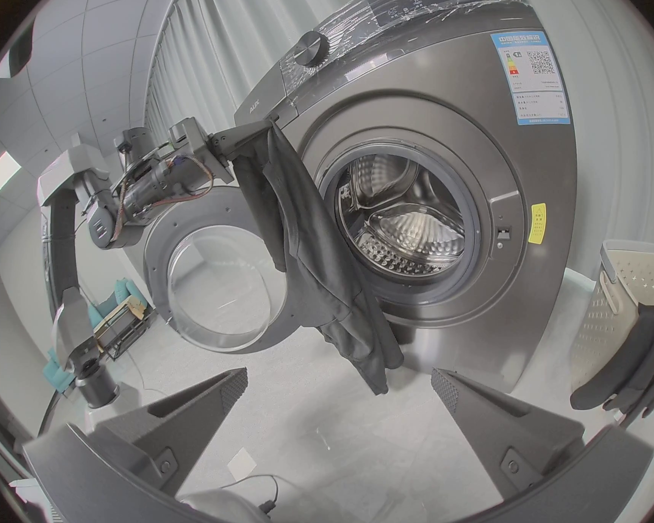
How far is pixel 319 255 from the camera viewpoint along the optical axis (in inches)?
10.73

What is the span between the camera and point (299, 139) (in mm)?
336

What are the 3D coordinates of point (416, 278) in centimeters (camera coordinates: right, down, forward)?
(21.0, 3.9, 43.2)

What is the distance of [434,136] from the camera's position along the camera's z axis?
21.3 cm

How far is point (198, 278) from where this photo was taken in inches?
17.05

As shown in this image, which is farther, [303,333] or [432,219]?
[303,333]

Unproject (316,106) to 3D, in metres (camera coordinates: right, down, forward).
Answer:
(-0.019, -0.254, 0.275)

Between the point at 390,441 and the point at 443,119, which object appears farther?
the point at 390,441

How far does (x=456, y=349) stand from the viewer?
1.208 ft

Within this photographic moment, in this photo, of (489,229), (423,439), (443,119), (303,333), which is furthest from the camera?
(303,333)

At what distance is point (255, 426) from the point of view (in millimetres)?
539

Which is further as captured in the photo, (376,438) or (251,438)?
(251,438)

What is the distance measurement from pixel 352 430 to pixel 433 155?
2.190 feet

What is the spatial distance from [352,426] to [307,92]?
2.577 feet

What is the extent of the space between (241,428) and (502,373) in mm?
833

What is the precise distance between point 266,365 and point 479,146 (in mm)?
977

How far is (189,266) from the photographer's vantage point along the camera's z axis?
16.38 inches

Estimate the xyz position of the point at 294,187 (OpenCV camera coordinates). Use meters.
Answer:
(-0.041, -0.093, 0.241)

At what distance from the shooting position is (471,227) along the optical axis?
23.9cm

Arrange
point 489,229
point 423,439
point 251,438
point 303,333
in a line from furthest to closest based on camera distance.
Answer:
point 303,333 → point 251,438 → point 423,439 → point 489,229

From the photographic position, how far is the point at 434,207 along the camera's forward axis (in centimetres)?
52.7

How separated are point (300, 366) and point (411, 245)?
24.70 inches

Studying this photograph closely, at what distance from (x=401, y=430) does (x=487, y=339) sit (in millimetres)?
335
